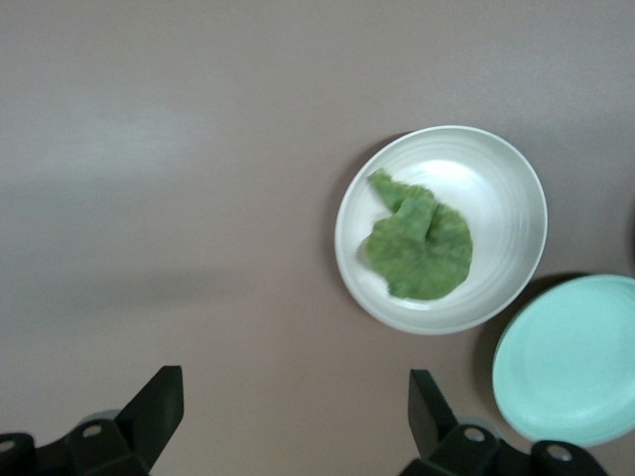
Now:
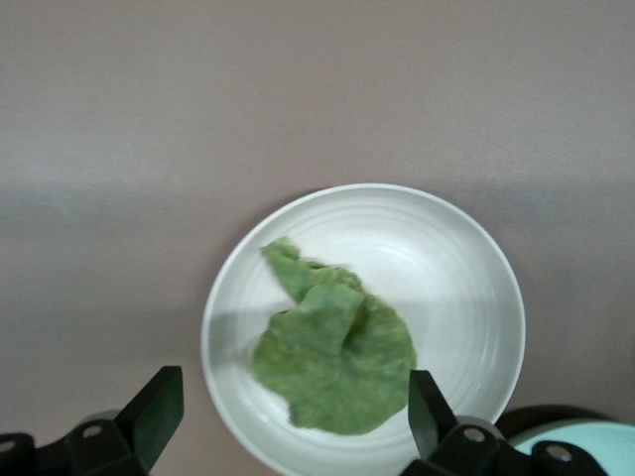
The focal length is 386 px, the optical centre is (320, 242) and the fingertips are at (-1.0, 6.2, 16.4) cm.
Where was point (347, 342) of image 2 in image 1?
[428, 235]
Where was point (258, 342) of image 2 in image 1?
[367, 241]
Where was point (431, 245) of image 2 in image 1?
[480, 166]
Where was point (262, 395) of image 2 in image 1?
[369, 278]
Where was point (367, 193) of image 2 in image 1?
[437, 133]
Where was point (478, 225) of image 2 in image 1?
[513, 148]
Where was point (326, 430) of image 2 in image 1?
[414, 298]
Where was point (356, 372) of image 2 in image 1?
[435, 255]
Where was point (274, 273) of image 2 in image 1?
[376, 192]
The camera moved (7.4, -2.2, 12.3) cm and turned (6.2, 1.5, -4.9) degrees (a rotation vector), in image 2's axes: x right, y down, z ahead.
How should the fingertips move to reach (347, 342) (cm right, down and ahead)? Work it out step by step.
Same point in image 1: (428, 235)
Lens distortion: small
Without the rotation = (428, 235) rotated by (-6.2, -1.5, 4.9) degrees = (416, 286)
Disparity in x = 416 - 347 = 69 px
Pixels from centre = 416 - 320 = 96 px
Depth = (focal length * move right - pixels from centre * move ahead) / disparity = (386 * 7.4 - 96 * 12.3) / 69 = (2856.4 - 1180.8) / 69 = 1675.6 / 69 = 24.3 cm
Right of the camera = (x - centre x) * depth / focal length = (347 - 320) * 24.3 / 386 = 1.7 cm
Down from the camera = (y - centre y) * depth / focal length = (342 - 242) * 24.3 / 386 = 6.3 cm
Offset = (right, down, depth) - fingertips = (1.7, 6.3, 24.3) - (-1.0, 6.2, 16.4) = (2.7, 0.1, 7.9) cm
Would closing now pinch that exact spot? no
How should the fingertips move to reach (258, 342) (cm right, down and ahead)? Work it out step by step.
Same point in image 1: (367, 241)
Lens distortion: small
Without the rotation = (367, 241) rotated by (-6.2, -1.5, 4.9) degrees = (355, 286)
Disparity in x = 355 - 258 = 97 px
Pixels from centre = 355 - 320 = 35 px
Depth = (focal length * move right - pixels from centre * move ahead) / disparity = (386 * 7.4 - 35 * 12.3) / 97 = (2856.4 - 430.5) / 97 = 2425.9 / 97 = 25.0 cm
Right of the camera = (x - centre x) * depth / focal length = (258 - 320) * 25.0 / 386 = -4.0 cm
Down from the camera = (y - centre y) * depth / focal length = (342 - 242) * 25.0 / 386 = 6.5 cm
Offset = (right, down, depth) - fingertips = (-4.0, 6.5, 25.0) - (-1.0, 6.2, 16.4) = (-3.0, 0.3, 8.6) cm
Would closing now pinch that exact spot? no
